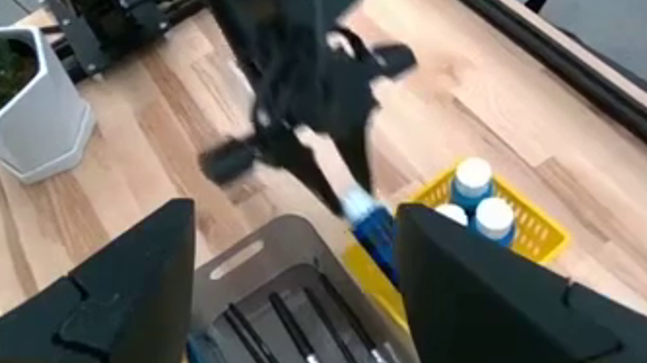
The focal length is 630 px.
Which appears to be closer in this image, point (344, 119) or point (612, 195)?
point (344, 119)

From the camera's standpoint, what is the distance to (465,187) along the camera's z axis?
53.3 cm

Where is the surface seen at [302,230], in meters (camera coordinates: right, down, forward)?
(-0.021, 0.043, 0.580)

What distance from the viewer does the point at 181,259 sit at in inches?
3.59

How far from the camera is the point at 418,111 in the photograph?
696 millimetres

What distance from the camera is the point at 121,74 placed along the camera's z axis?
0.787 m

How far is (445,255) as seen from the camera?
0.087 m

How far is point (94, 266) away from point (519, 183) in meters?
0.600

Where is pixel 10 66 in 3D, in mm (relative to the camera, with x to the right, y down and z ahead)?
(-329, -119, 619)

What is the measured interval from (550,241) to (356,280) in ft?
0.529

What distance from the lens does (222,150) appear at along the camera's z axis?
1.473ft

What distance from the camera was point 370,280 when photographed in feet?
1.846

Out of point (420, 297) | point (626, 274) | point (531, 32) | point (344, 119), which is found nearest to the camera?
point (420, 297)

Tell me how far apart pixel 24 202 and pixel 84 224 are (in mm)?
92

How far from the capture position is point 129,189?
2.277 ft

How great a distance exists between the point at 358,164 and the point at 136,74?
404 mm

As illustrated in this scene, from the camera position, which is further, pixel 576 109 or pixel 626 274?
pixel 576 109

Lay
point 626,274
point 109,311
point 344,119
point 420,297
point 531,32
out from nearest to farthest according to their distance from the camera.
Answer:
point 109,311
point 420,297
point 344,119
point 626,274
point 531,32

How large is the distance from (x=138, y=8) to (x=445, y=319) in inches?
30.49

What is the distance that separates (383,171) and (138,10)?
383mm

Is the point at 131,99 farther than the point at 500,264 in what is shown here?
Yes

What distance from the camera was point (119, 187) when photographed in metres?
0.698

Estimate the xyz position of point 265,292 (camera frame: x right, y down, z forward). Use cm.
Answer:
(-5.7, 10.4, 61.1)
